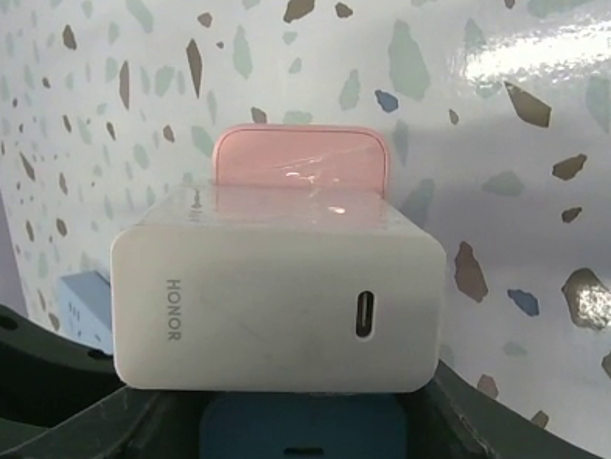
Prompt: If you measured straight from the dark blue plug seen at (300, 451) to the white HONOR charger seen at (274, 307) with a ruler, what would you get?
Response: roughly 3 centimeters

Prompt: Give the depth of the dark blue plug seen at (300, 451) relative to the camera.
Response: roughly 12 centimeters

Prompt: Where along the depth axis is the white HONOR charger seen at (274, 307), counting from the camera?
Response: roughly 10 centimeters

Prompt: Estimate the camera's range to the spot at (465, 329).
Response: roughly 22 centimeters

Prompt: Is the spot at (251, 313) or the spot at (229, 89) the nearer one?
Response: the spot at (251, 313)

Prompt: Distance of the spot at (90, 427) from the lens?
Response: roughly 9 centimeters

